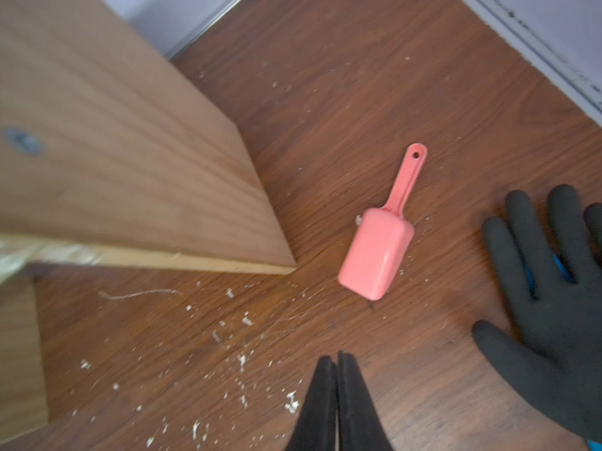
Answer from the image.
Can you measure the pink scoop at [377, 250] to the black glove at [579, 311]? 15.7 centimeters.
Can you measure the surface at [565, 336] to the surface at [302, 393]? 22.8 centimeters.
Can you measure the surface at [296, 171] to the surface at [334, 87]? 11.9 centimeters.
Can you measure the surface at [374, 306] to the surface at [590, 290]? 16.7 centimeters.
